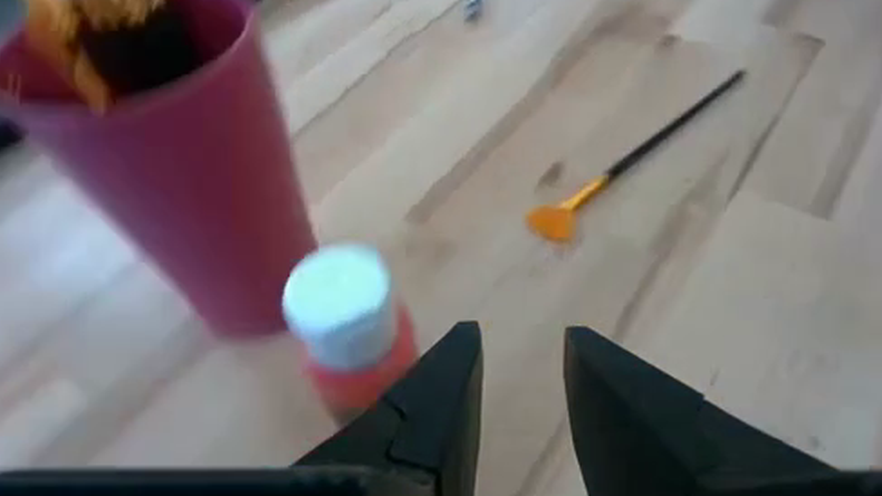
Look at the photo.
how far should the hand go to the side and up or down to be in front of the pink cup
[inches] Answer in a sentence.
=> Slide 3.7 inches left and 0.8 inches up.
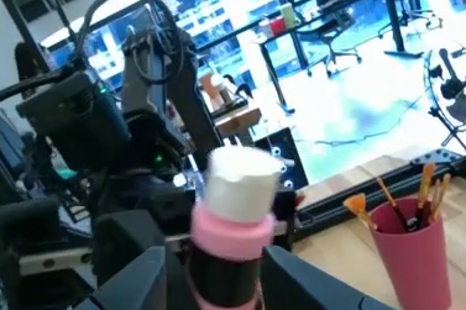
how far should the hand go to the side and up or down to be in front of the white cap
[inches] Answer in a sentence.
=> Slide 0.5 inches right and 0.5 inches up.
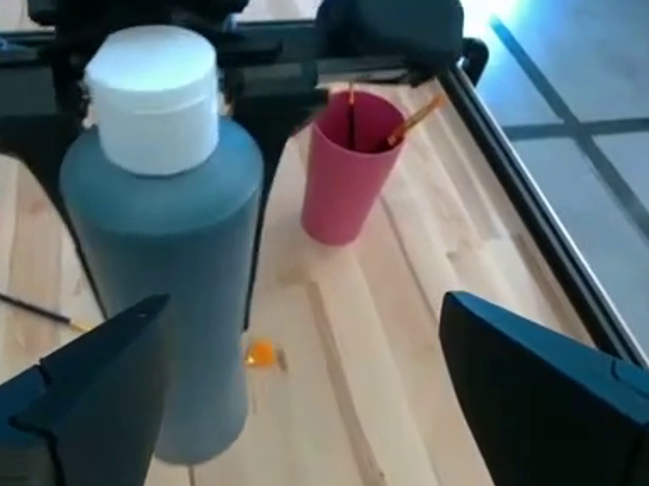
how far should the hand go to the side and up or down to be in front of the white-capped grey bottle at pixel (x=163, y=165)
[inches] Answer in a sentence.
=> Slide 1.3 inches left and 1.0 inches up.
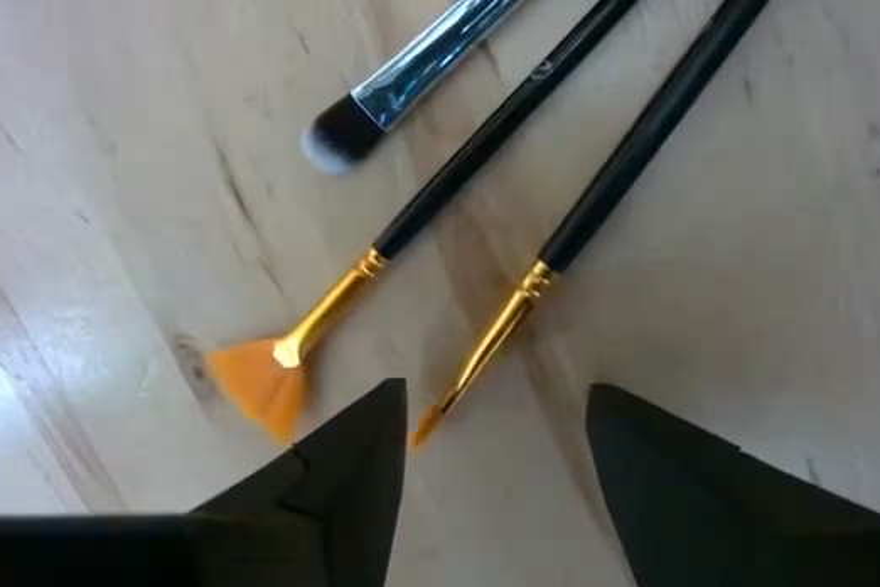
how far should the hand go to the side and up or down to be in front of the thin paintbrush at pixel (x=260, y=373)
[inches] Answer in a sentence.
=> Slide 1.8 inches left and 0.3 inches up.
